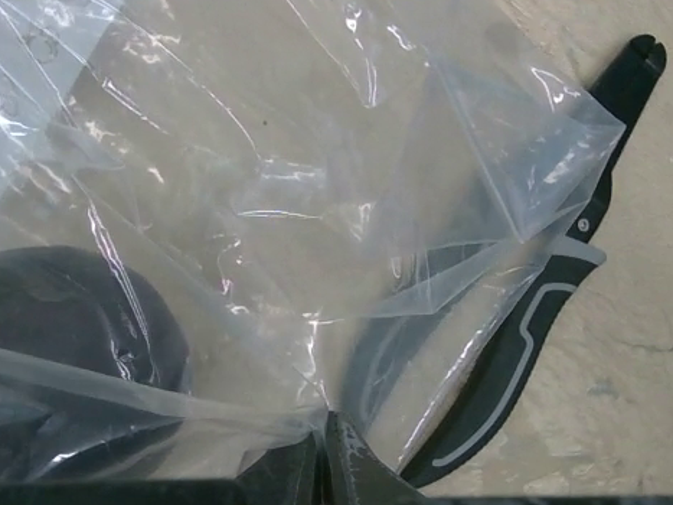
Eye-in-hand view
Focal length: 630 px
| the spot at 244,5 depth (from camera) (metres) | 0.193 |
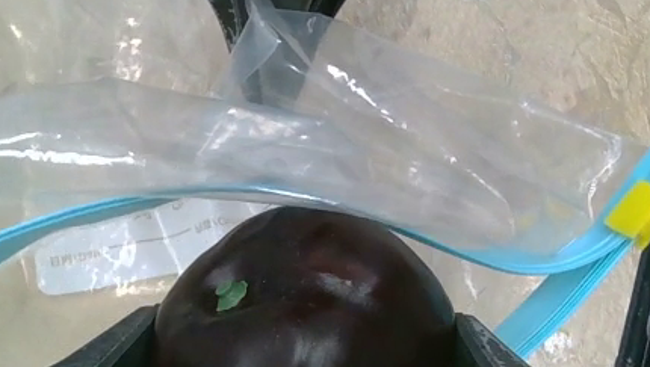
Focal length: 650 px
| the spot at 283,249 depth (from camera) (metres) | 0.126 |
